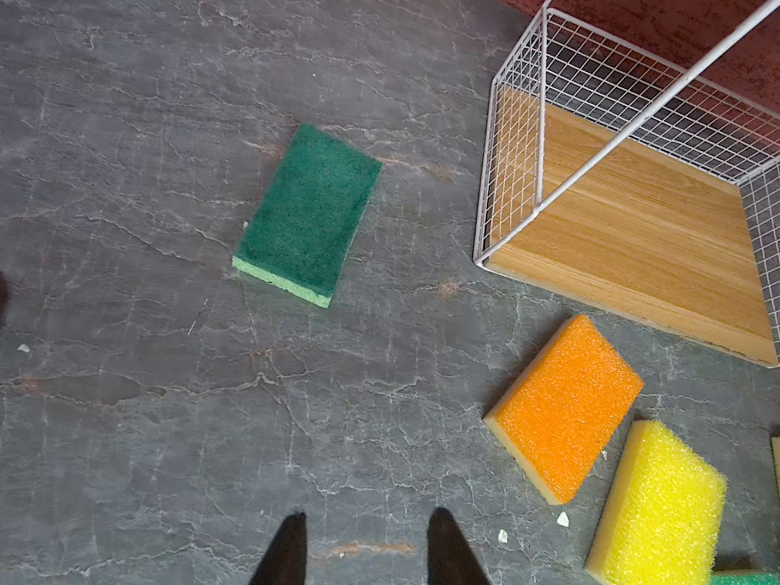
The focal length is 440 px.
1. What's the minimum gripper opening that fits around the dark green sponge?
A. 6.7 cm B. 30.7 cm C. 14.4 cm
A
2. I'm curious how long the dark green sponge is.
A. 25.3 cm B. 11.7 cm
B
